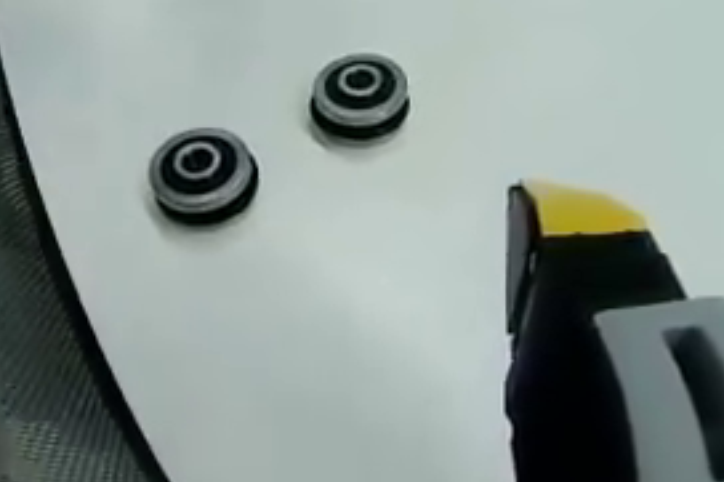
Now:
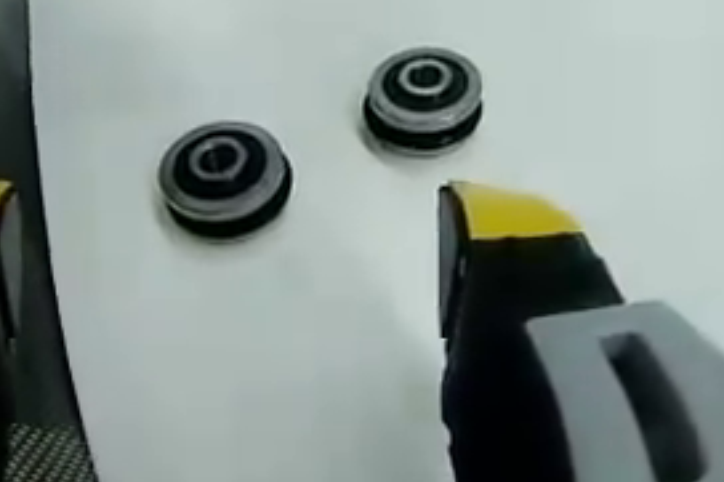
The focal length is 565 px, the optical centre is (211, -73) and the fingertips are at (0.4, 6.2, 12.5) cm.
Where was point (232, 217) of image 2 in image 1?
[214, 207]
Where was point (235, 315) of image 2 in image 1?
[229, 288]
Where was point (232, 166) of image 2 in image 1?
[210, 166]
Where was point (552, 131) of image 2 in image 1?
[485, 119]
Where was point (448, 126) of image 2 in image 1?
[382, 120]
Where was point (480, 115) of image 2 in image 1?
[407, 109]
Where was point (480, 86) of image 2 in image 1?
[406, 85]
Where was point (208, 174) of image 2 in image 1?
[191, 173]
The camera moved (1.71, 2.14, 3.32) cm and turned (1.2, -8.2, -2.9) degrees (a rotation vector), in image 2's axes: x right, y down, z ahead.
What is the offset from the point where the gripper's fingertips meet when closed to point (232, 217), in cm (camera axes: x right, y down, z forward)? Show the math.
Match in image 1: (214, 207)
Lens distortion: noticeable, but triangulation still works here
Without the rotation = (214, 207) rotated by (-1.2, 8.2, 2.9) degrees = (281, 226)
Parallax in x = 281 − 232 = 49 px
Pixels from centre = 281 − 211 = 70 px
Depth = (focal length × move right − pixels from centre × move ahead) ÷ parallax = (565 × 1.71 − 70 × 3.32) ÷ 49 = (966.15 − 232.4) ÷ 49 = 733.75 ÷ 49 = 15.0 cm
Right of the camera ≈ 0.6 cm
Down from the camera ≈ 8.5 cm
From the fingertips = (right, down, depth) − fingertips = (0.6, 8.5, 15.0) − (0.4, 6.2, 12.5) = (0.2, 2.3, 2.5) cm
Would closing now pinch that exact spot? no
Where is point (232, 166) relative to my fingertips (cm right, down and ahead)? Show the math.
Match in image 1: (210, 166)
Lens distortion: noticeable, but triangulation still works here
Without the rotation = (210, 166) rotated by (-1.2, 8.2, 2.9) degrees = (279, 184)
Parallax in x = 279 − 232 = 47 px
Pixels from centre = 279 − 211 = 68 px
Depth = (focal length × move right − pixels from centre × move ahead) ÷ parallax = (565 × 1.71 − 68 × 3.32) ÷ 47 = (966.15 − 225.76) ÷ 47 = 740.39 ÷ 47 = 15.8 cm
Right of the camera ≈ 0.6 cm
Down from the camera ≈ 7.1 cm
From the fingertips = (right, down, depth) − fingertips = (0.6, 7.1, 15.8) − (0.4, 6.2, 12.5) = (0.2, 0.9, 3.3) cm
Would closing now pinch that exact spot? no
